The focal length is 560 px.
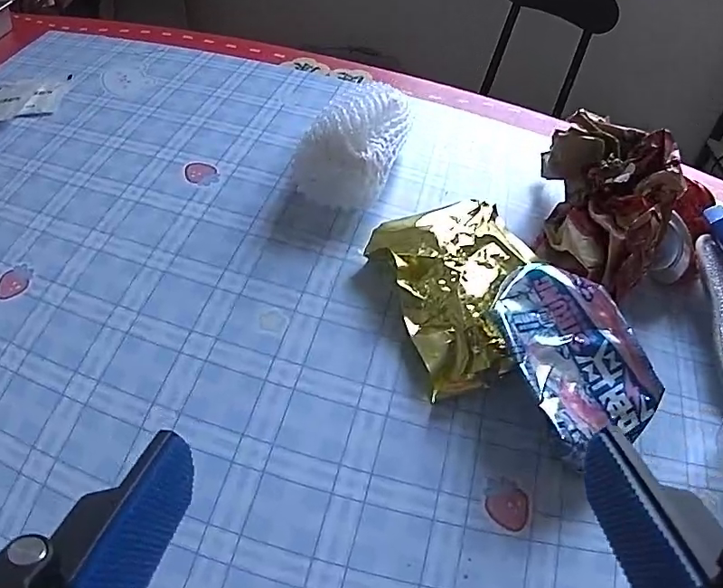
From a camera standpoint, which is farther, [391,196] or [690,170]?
[690,170]

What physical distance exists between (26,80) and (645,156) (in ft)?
1.790

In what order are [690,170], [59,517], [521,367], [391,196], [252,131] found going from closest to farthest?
1. [59,517]
2. [521,367]
3. [391,196]
4. [252,131]
5. [690,170]

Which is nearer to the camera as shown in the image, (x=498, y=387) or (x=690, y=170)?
(x=498, y=387)

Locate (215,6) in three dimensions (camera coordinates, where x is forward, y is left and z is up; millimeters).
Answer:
(1159, 352, 674)

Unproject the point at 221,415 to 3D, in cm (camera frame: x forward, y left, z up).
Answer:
(27.3, 7.1, -6.2)

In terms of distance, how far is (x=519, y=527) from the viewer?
253mm

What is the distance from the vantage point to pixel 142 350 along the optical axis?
0.290 metres

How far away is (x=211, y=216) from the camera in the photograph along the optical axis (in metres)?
0.364

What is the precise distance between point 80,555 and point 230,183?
1.139 feet

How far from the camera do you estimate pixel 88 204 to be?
1.167ft

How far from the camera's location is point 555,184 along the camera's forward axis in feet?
1.464

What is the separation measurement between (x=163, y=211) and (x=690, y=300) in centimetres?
39.5

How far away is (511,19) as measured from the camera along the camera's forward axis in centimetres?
100.0

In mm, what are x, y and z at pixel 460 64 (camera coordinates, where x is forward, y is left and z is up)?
(1230, -230, 545)

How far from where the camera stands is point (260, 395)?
0.284 m

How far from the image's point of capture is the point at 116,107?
0.436 metres

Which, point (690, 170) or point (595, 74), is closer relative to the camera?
point (690, 170)

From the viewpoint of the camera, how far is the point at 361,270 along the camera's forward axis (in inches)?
13.82

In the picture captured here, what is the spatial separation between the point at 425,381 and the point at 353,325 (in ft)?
0.174

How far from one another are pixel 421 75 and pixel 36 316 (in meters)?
1.159

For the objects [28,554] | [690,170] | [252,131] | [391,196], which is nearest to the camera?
[28,554]

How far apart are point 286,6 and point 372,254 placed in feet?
3.441
